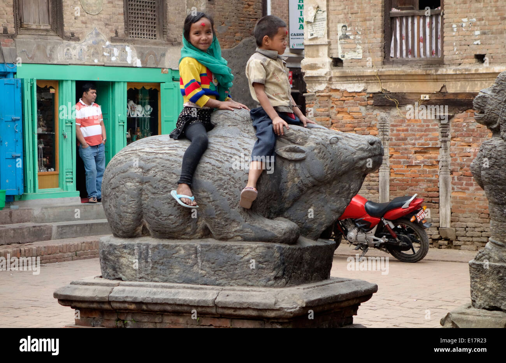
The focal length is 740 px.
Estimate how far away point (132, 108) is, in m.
14.88
